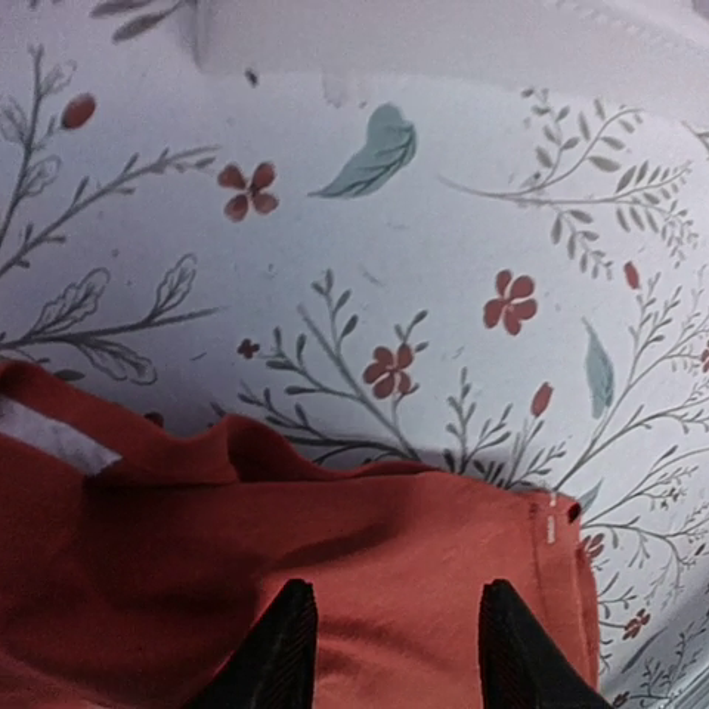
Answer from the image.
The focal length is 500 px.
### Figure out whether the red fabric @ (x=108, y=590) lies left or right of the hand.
Left, that's it.

